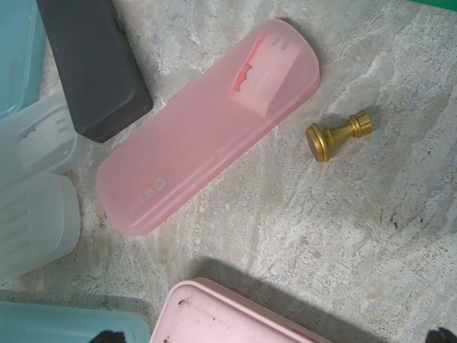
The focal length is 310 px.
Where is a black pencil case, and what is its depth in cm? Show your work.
Location: (89, 43)
Opposite edges: (54, 60), (125, 33)
Apparent span = sqrt((125 - 54)**2 + (60 - 33)**2) = 76 px
Actual span ~ 7.4 cm
Distance from the camera = focal length * actual span / apparent span = 310 * 7.4 / 76 = 30.2 cm
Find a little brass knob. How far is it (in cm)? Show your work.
Location: (339, 135)
Opposite edges: (309, 146), (371, 121)
Apparent span = sqrt((371 - 309)**2 + (146 - 121)**2) = 67 px
Actual span ~ 4.8 cm
Distance from the camera = focal length * actual span / apparent span = 310 * 4.8 / 67 = 22.2 cm
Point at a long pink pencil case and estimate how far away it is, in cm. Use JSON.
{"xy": [206, 130], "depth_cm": 25.4}
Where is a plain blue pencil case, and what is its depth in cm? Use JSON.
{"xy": [8, 33], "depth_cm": 34.0}
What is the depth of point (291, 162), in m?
0.251
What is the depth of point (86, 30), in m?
0.296
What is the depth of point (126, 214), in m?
0.258
